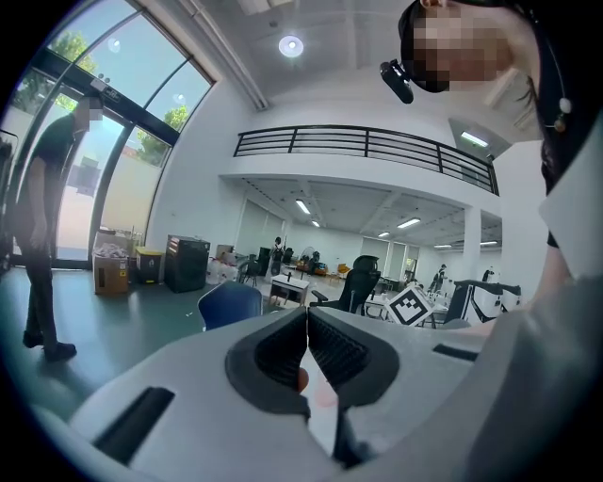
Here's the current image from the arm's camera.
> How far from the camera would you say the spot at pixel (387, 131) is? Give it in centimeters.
208.1
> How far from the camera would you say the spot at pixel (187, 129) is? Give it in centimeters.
182.9
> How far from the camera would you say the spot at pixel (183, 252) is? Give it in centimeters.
175.1
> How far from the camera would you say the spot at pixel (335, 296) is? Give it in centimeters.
415.3
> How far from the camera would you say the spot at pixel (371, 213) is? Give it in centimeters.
398.3
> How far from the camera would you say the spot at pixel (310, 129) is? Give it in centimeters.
255.4
